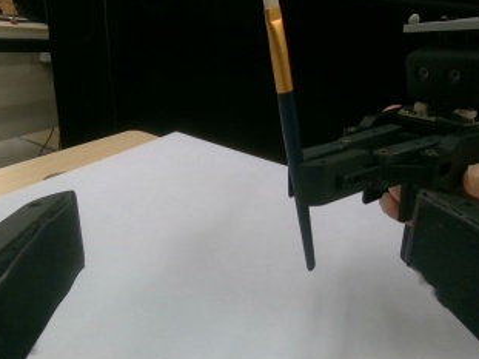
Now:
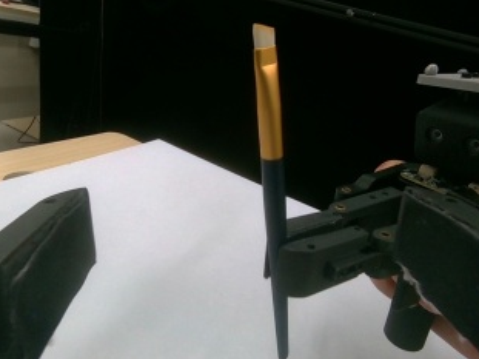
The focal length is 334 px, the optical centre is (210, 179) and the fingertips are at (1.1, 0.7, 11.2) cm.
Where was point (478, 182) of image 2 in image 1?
[462, 107]
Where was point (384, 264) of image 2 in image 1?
[384, 175]
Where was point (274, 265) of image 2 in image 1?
[296, 183]
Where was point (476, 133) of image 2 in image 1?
[453, 64]
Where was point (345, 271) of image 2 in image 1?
[352, 180]
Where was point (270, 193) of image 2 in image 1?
[286, 121]
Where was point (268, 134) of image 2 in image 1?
[280, 72]
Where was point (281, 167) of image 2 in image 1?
[292, 99]
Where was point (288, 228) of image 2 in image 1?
[304, 154]
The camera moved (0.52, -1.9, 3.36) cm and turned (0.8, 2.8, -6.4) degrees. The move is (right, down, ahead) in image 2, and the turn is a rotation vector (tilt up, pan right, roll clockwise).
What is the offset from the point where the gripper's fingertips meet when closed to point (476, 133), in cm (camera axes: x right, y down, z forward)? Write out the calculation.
Same point in image 1: (453, 64)
Lens distortion: small
Without the rotation = (453, 64) rotated by (-0.8, -2.8, 6.4) degrees = (438, 99)
Shift in x = 438 - 476 = -38 px
Pixels from centre = 438 - 210 = 228 px
Depth = (focal length * move right - pixels from centre * move ahead) / shift = (334 * 0.52 - 228 * 3.36) / (-38) = (173.68 - 766.08) / (-38) = -592.4 / (-38) = 15.6 cm
Right of the camera ≈ 12.6 cm
Down from the camera ≈ -2.2 cm
From the fingertips = (right, down, depth) - fingertips = (12.6, -2.2, 15.6) - (1.1, 0.7, 11.2) = (11.5, -2.9, 4.4) cm
If I closed now, would that point be between the fingertips? no
